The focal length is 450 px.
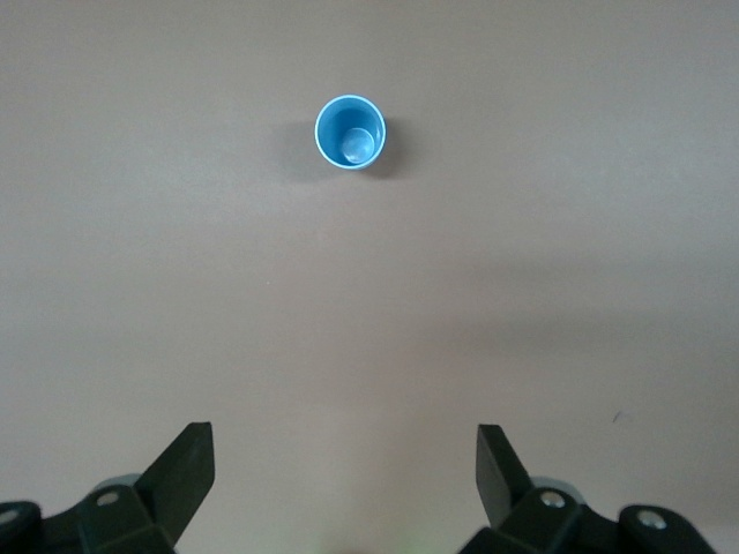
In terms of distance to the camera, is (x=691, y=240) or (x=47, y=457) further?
(x=47, y=457)

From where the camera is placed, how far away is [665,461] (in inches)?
25.36

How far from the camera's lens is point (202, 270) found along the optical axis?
2.036ft

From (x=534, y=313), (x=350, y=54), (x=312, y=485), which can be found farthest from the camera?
(x=312, y=485)

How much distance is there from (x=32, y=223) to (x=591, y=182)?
30.13 inches

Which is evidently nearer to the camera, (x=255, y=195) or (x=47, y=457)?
(x=255, y=195)

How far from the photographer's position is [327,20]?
0.570 meters

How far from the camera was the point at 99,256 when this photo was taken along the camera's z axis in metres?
0.622

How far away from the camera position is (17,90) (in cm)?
59.1

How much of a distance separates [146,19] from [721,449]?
988 mm

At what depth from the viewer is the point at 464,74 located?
0.575 metres

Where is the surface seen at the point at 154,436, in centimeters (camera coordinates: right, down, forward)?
(-32.5, 23.0, 65.9)

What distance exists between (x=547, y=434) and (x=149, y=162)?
2.215 ft

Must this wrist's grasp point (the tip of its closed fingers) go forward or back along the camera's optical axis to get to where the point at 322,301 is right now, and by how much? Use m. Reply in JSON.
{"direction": "forward", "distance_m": 0.459}

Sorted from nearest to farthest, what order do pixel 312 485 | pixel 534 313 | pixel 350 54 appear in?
pixel 350 54 → pixel 534 313 → pixel 312 485

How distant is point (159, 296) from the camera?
2.059 ft

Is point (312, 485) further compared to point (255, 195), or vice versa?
point (312, 485)

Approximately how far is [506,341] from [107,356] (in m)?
0.571

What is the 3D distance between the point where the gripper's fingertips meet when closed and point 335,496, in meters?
0.566

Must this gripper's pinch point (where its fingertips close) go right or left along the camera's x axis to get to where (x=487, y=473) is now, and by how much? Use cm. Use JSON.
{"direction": "right", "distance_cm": 4.6}

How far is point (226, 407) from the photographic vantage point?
650mm

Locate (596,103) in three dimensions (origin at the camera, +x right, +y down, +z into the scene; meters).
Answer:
(0.290, -0.232, 0.576)

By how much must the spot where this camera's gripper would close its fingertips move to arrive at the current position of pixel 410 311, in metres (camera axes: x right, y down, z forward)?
(0.062, -0.022, 0.457)

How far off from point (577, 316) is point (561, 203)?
158mm

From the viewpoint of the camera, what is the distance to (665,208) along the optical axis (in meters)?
0.593

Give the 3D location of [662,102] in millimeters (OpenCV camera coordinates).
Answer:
(374, -233, 573)

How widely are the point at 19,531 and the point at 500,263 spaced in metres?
0.576
